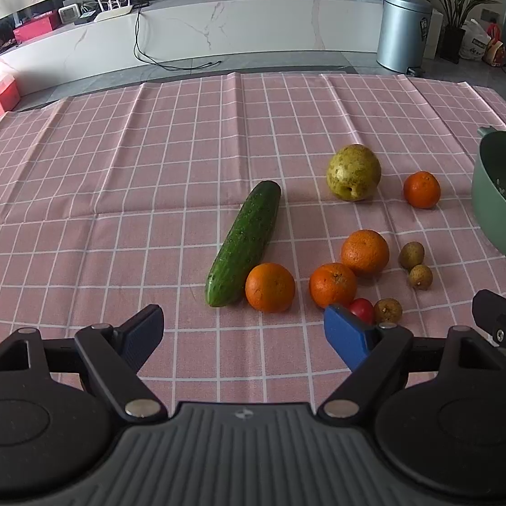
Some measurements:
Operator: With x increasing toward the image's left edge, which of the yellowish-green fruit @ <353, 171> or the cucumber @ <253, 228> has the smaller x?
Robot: The yellowish-green fruit
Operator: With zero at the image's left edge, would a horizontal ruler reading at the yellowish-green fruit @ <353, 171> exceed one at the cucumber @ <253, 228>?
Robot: Yes
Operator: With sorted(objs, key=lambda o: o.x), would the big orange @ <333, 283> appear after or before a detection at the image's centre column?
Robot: After
